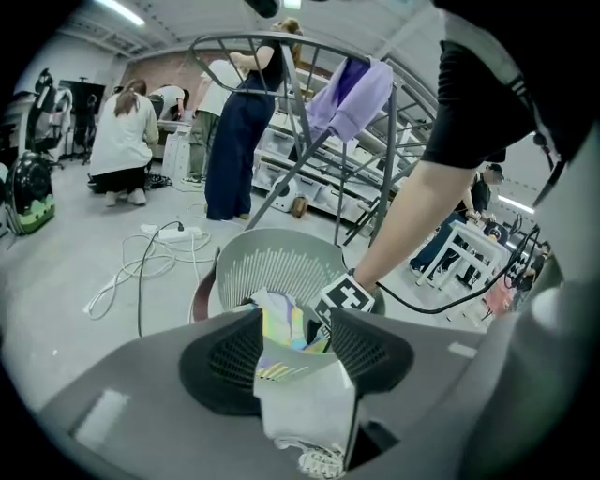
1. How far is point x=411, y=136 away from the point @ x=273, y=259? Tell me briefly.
~2.766m
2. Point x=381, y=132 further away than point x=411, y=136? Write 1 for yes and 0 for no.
1
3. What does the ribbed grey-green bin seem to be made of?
Plastic
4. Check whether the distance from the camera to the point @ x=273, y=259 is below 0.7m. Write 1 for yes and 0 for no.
1
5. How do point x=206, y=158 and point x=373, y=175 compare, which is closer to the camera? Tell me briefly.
Closer: point x=206, y=158
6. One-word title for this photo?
Workshop
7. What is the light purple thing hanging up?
A piece of clothing
